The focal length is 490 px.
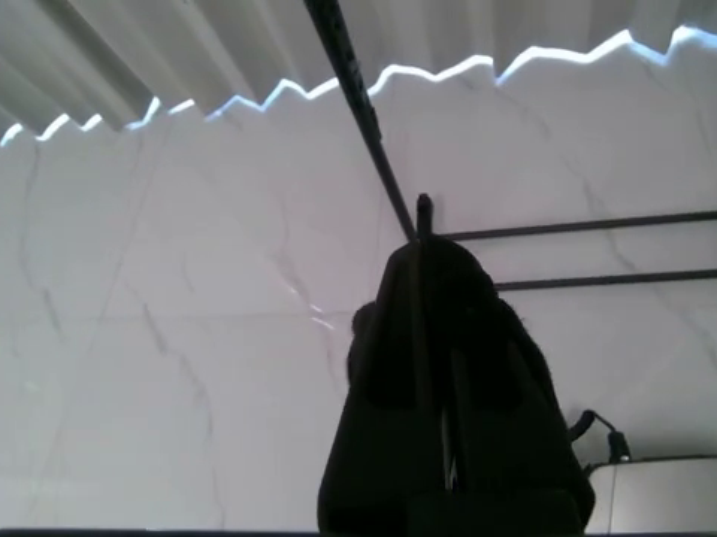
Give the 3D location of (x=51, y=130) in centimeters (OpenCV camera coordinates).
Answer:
(-111.4, -50.3, 181.1)

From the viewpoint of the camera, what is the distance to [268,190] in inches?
55.92

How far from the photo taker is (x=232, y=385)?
1168 mm

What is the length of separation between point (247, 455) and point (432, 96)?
1.082 meters

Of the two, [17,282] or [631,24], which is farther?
[17,282]

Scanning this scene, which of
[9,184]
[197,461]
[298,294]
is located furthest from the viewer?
[9,184]

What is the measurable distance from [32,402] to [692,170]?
175.4 centimetres

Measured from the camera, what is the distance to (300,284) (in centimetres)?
125.2

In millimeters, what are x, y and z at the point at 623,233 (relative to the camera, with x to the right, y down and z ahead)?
(608, -80, 1076)

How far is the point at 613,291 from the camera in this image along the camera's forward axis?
1.023 metres

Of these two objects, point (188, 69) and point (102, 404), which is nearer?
point (102, 404)

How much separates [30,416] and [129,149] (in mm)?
868

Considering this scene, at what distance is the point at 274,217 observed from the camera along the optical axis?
1.370m

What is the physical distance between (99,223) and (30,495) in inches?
30.64

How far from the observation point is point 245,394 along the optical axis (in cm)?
114.8

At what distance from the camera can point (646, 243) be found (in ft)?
3.447

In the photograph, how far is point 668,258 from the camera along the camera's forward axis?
1.021m

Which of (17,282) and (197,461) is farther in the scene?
(17,282)

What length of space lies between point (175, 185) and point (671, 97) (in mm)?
1419

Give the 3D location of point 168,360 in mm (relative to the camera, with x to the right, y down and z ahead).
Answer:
(-481, 234, 1252)

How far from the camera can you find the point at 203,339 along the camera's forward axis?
1.252 meters

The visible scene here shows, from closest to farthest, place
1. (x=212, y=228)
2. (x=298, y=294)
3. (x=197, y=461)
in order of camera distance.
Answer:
(x=197, y=461) → (x=298, y=294) → (x=212, y=228)

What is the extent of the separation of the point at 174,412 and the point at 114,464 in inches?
6.75
